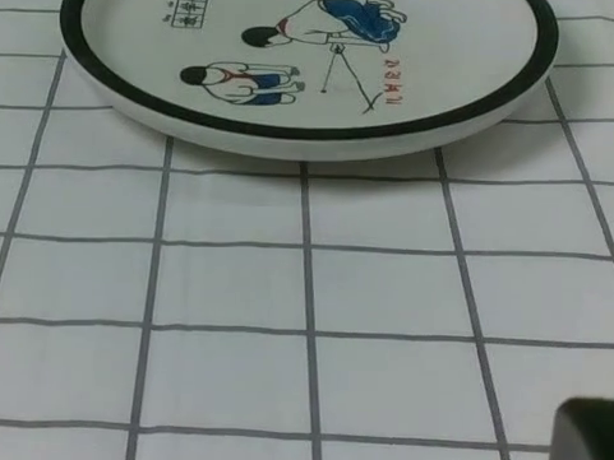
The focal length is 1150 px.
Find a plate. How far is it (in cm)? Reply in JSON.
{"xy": [299, 38], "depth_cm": 46.2}
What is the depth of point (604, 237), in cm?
36.7
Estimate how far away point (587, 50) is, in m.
0.47
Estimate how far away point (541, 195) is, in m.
0.39
